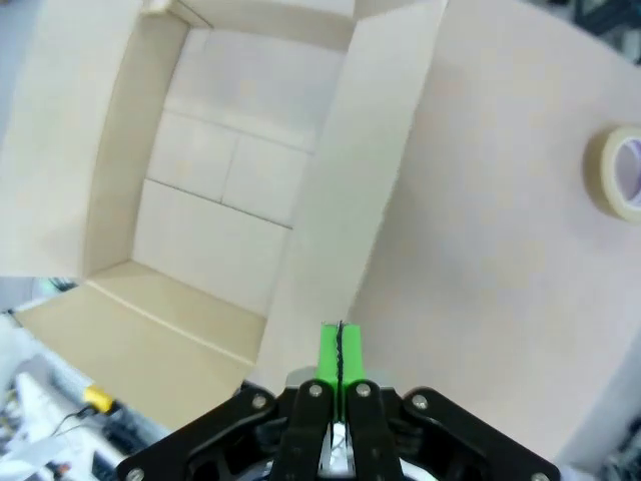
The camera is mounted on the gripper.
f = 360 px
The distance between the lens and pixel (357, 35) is 0.26 meters.
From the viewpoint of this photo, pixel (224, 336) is 0.39 meters away.
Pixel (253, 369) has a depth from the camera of 0.35 meters.
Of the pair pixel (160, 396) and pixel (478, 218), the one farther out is pixel (478, 218).
